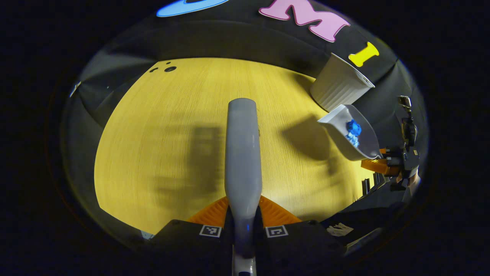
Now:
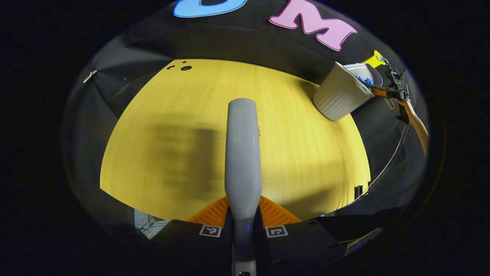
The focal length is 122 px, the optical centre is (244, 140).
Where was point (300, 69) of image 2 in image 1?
[293, 63]
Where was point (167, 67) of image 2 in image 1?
[150, 70]
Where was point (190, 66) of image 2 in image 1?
[175, 67]
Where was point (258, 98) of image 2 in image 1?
[252, 95]
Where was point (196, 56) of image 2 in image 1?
[181, 56]
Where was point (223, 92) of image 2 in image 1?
[213, 91]
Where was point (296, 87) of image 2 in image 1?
[291, 81]
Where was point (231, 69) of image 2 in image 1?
[220, 66]
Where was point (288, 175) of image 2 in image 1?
[294, 178]
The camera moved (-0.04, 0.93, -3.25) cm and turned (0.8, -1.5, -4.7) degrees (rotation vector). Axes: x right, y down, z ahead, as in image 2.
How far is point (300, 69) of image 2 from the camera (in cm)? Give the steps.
Same point in image 1: (293, 63)
Lens distortion: too large to triangulate
Estimated depth ≈ 44.6 cm
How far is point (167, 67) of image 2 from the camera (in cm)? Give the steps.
Same point in image 1: (150, 70)
Lens distortion: too large to triangulate
Estimated depth ≈ 36.6 cm
